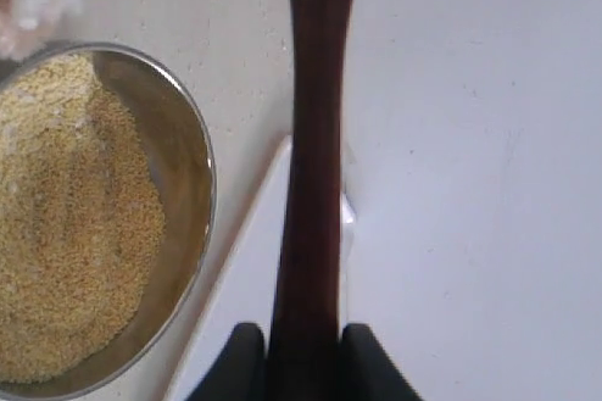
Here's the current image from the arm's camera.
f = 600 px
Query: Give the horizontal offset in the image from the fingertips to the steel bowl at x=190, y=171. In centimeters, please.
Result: left by 5.1
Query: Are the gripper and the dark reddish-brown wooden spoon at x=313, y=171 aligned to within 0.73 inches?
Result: No.
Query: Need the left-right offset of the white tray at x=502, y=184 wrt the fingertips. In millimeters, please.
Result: right by 167
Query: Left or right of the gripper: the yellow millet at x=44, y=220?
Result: left
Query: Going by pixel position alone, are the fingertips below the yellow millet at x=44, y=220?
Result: Yes.
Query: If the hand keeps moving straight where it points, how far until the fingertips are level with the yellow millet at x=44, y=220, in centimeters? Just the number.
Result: 12.8
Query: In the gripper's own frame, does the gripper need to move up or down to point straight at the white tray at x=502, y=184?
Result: down
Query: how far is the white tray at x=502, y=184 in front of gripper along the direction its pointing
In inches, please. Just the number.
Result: 14.4
